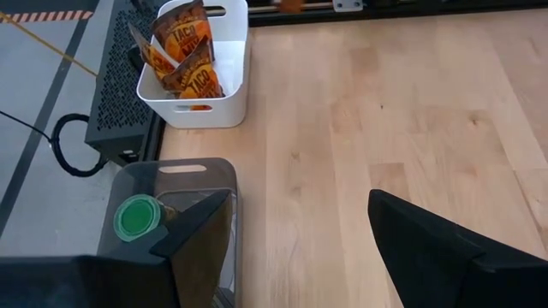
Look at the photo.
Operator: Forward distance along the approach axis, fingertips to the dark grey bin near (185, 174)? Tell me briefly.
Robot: 214 mm from the fingertips.
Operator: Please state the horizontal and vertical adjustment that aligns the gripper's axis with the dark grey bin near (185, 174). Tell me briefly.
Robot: You'd move 122 mm to the left and 81 mm down.
